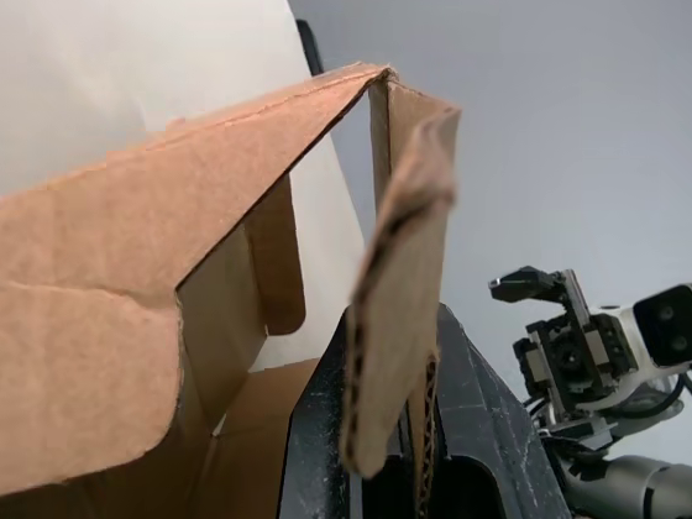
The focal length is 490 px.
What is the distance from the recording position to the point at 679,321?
24.9 centimetres

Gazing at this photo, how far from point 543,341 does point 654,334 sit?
5.6cm

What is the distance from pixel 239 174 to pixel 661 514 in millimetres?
446

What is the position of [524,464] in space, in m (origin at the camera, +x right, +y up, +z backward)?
(0.022, -0.026, -0.060)

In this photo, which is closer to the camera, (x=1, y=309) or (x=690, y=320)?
(x=1, y=309)

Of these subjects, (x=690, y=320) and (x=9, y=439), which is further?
(x=690, y=320)

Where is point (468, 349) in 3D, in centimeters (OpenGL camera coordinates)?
(1.9, -1.4, -7.5)

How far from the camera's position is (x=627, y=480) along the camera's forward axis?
1.267 feet

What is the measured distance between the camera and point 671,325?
252mm

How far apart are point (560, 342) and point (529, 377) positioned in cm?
2.8

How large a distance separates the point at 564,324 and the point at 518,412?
234mm

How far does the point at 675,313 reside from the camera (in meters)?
0.251

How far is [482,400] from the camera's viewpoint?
67mm

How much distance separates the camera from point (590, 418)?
268 mm

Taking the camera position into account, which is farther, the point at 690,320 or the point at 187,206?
the point at 690,320

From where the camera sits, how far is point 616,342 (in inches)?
10.31

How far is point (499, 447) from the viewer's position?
0.062 m

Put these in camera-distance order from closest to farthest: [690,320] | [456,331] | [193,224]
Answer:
1. [193,224]
2. [456,331]
3. [690,320]

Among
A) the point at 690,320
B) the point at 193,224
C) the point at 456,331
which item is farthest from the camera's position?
the point at 690,320

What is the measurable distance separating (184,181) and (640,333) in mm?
278

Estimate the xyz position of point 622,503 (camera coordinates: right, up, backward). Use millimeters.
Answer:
(221, -195, -381)

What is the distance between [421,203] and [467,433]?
30 millimetres

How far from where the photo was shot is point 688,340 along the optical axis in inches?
9.71
